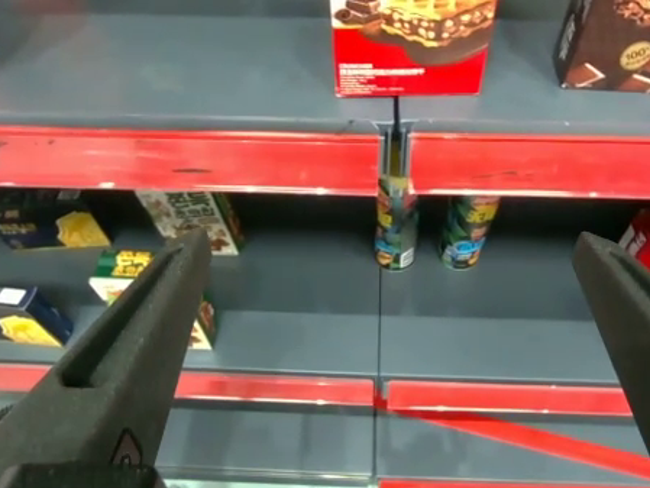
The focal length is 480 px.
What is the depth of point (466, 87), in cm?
32.4
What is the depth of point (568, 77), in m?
0.331
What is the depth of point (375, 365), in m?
0.663
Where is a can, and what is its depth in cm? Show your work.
Pixel: (471, 212)
Opposite edges: (445, 225), (486, 235)
Span in the image = sqrt((486 - 445)^2 + (235 - 225)^2) = 42 px
Actual span: about 6.1 cm
Distance = focal length * actual span / span in the image = 480 * 6.1 / 42 = 69.7 cm
